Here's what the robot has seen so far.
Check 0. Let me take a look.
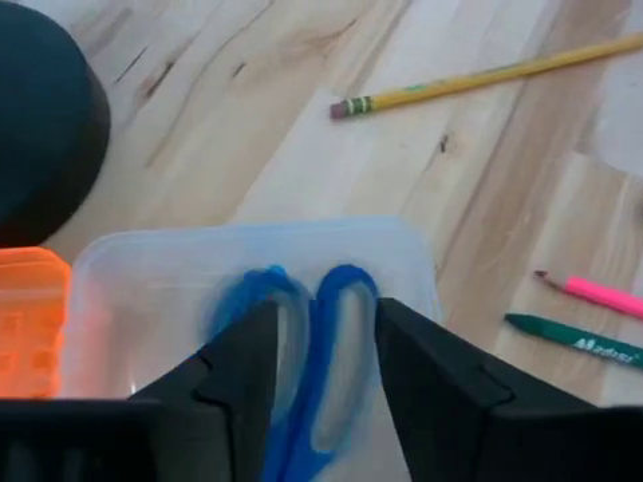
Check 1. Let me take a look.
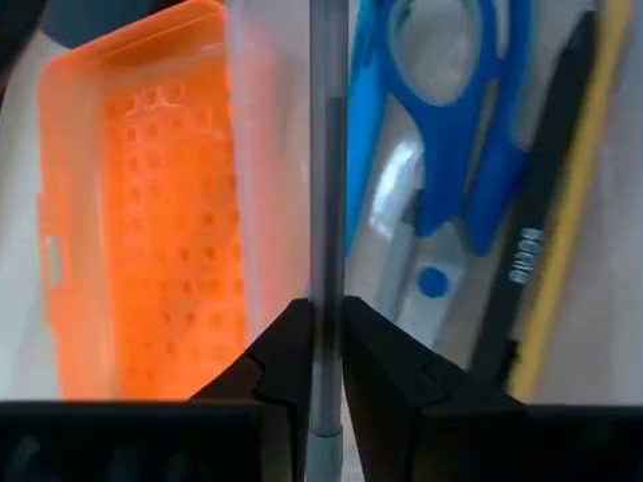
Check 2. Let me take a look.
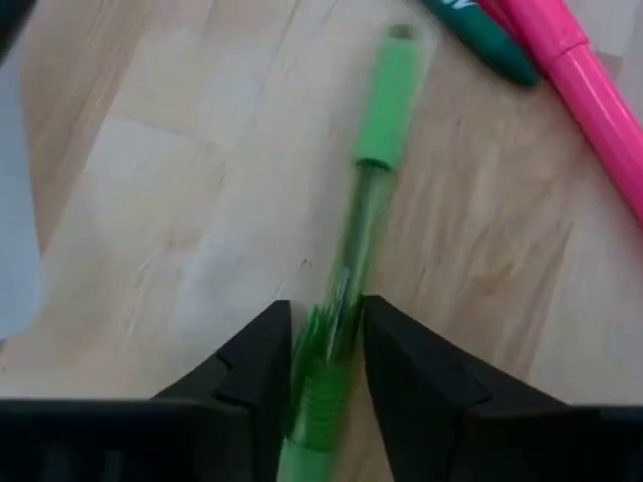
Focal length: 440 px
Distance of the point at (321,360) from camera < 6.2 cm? no
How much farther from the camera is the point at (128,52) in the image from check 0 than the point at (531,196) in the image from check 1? 10 cm
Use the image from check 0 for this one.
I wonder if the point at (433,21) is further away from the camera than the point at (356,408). yes
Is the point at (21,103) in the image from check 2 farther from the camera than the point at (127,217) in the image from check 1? no
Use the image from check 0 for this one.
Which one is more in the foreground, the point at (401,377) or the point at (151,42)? the point at (401,377)
